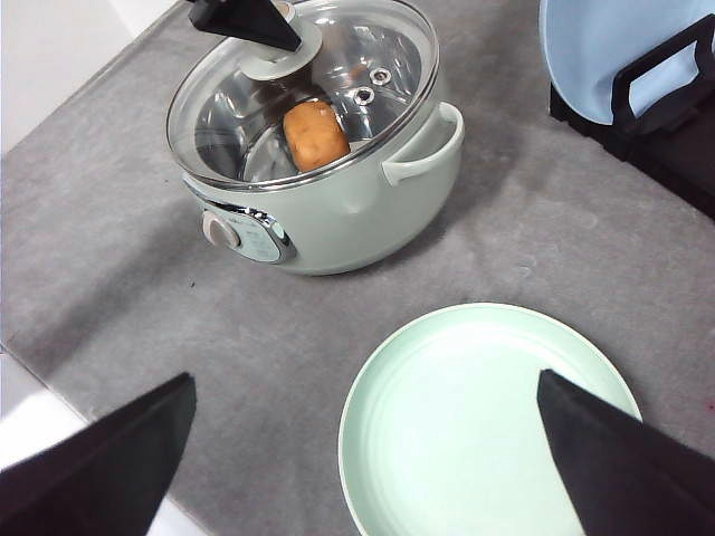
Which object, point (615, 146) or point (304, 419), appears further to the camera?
point (615, 146)

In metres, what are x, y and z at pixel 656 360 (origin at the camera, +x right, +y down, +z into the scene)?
(0.204, 0.066, 0.359)

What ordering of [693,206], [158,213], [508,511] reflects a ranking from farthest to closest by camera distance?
[158,213] > [693,206] > [508,511]

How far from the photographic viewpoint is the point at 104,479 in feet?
0.282

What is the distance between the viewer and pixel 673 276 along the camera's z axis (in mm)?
388

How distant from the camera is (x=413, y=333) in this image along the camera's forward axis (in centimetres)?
39.6

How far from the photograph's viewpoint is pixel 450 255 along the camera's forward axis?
0.452 meters

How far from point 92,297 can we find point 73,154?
281 mm

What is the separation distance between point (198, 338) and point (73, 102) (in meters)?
0.553

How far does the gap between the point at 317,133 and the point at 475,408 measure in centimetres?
26.4

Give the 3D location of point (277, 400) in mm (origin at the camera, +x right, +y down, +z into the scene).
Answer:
(-74, 111, 420)

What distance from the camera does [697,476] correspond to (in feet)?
0.256

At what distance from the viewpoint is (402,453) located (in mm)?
361

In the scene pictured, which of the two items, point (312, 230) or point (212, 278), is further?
point (212, 278)

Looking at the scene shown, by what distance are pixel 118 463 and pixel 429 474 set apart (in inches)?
11.61

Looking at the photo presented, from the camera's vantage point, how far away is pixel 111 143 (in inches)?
27.71

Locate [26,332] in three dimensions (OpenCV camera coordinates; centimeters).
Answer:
(-36.5, 7.0, 54.4)

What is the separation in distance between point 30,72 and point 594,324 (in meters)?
0.849

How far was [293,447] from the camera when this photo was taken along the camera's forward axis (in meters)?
0.394

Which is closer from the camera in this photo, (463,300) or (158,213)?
(463,300)

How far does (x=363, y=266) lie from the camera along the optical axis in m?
0.448

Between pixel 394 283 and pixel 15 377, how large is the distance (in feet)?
1.307

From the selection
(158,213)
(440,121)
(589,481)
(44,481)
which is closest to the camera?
(44,481)
